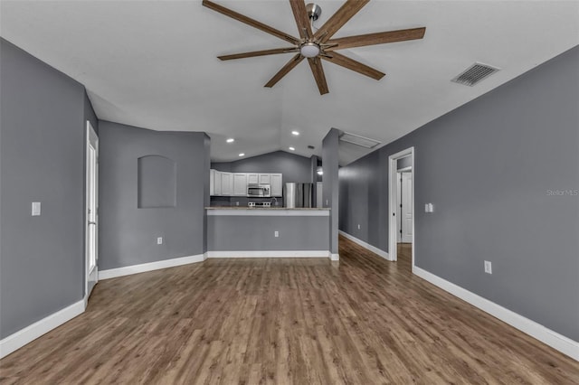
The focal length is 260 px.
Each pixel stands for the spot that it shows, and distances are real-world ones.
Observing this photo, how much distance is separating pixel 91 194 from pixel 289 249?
3.51 meters

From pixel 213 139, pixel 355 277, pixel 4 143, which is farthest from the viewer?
pixel 213 139

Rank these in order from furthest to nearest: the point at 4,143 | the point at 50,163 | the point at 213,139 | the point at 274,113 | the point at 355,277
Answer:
the point at 213,139 → the point at 274,113 → the point at 355,277 → the point at 50,163 → the point at 4,143

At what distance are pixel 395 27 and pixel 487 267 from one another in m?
2.60

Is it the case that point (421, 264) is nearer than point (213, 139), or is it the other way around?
point (421, 264)

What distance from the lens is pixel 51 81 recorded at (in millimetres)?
2439

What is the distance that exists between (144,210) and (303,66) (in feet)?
11.3

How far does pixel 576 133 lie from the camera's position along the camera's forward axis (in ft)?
6.41

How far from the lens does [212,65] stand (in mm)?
2854

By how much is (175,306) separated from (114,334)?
2.14 ft

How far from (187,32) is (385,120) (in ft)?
10.1

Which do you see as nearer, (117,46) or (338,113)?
(117,46)

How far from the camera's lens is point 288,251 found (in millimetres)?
5363

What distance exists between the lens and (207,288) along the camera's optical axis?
135 inches

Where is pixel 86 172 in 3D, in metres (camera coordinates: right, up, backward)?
(-2.32, 0.23, -2.91)

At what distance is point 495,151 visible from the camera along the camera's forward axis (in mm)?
2660

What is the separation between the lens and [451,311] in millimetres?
2740

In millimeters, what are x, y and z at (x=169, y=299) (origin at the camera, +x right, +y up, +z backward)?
(-1443, -1291, -3070)

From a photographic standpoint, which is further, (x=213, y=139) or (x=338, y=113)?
(x=213, y=139)

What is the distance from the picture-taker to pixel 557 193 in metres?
2.09

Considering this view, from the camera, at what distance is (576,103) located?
1951mm

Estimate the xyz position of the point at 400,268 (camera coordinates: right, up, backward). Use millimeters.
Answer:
(1916, -1322, -4410)

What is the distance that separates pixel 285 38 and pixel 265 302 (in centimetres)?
267
